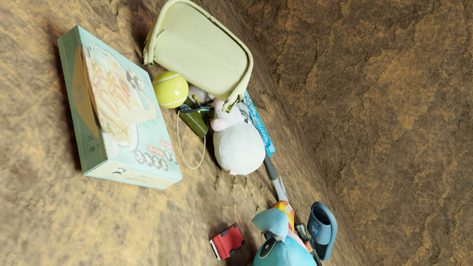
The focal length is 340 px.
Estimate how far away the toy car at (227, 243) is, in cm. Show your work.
Opposite edges: (213, 249), (242, 235)
True size across the line of sight ≈ 5.4 cm
Size in pixels = √((242 - 213)² + (249 - 235)²) = 32 px
Distance from the camera = focal length · true size / size in pixels = 340 · 5.4 / 32 = 57.4 cm
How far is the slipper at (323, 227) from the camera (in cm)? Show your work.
Opposite edges: (315, 201), (326, 260)
True size across the line of sight ≈ 17.5 cm
Size in pixels = √((326 - 315)² + (260 - 201)²) = 60 px
Distance from the camera = focal length · true size / size in pixels = 340 · 17.5 / 60 = 99.2 cm
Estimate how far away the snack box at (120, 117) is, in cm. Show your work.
Opposite edges: (81, 27), (135, 185)
True size across the line of sight ≈ 21.9 cm
Size in pixels = √((135 - 81)² + (185 - 27)²) = 167 px
Distance from the camera = focal length · true size / size in pixels = 340 · 21.9 / 167 = 44.6 cm
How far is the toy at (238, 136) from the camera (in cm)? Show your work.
Opposite edges: (221, 100), (232, 175)
True size across the line of sight ≈ 16.3 cm
Size in pixels = √((232 - 221)² + (175 - 100)²) = 76 px
Distance from the camera = focal length · true size / size in pixels = 340 · 16.3 / 76 = 72.9 cm
